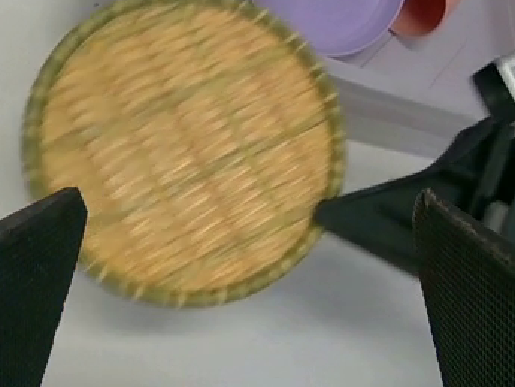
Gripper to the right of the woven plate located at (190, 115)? yes
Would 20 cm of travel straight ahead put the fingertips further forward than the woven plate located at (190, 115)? yes
